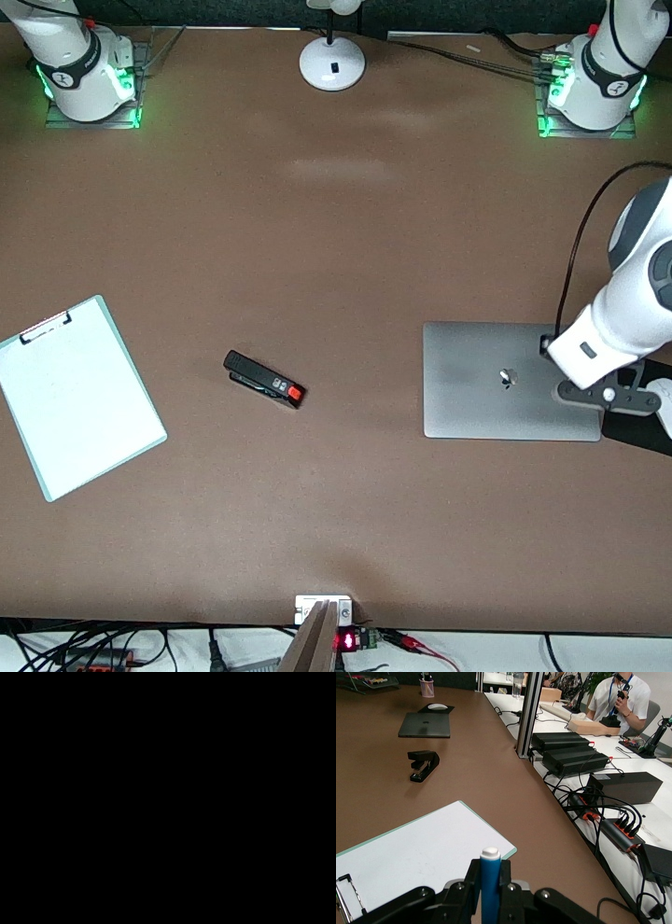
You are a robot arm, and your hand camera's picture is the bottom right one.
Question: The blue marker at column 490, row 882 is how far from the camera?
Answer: 14.1 centimetres.

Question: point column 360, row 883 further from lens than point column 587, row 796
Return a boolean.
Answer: False

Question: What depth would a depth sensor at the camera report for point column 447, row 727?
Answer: 96.2 centimetres.

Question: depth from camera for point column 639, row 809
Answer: 65.5 centimetres.

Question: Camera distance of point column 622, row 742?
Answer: 113.7 centimetres.

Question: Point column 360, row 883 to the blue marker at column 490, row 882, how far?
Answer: 33.2 centimetres.

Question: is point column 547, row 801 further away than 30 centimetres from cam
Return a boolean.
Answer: True

